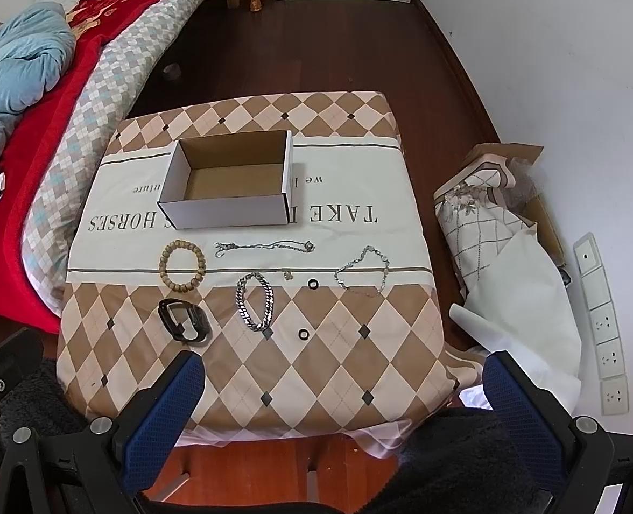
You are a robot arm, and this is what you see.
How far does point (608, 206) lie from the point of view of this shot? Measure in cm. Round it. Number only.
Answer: 54
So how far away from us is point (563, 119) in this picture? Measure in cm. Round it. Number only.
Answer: 67
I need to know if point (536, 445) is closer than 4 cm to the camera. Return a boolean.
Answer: False
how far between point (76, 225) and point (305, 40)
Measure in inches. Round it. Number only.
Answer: 58
